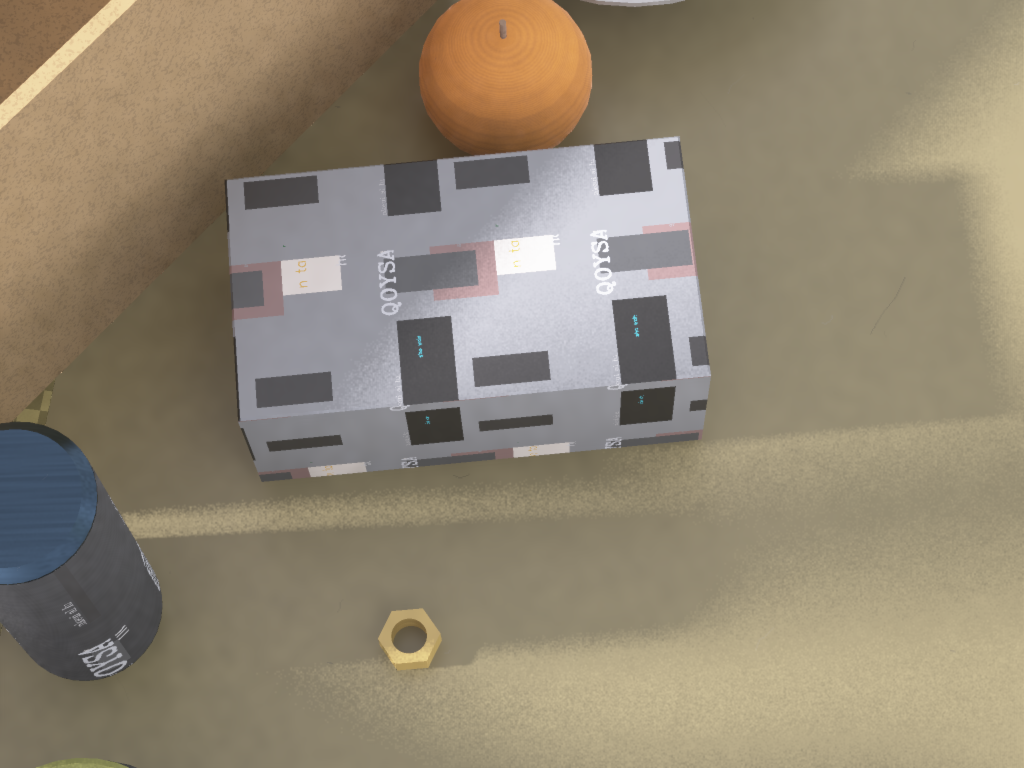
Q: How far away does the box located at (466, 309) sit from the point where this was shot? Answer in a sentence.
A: It's roughly 32.7 inches from the lens.
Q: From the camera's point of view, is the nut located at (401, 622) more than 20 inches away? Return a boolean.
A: True
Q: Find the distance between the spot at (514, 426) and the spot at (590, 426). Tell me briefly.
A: roughly 1.1 inches
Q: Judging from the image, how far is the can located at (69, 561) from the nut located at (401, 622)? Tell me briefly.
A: Somewhere around 6.0 inches.
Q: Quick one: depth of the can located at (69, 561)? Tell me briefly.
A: About 29.1 inches from the camera.
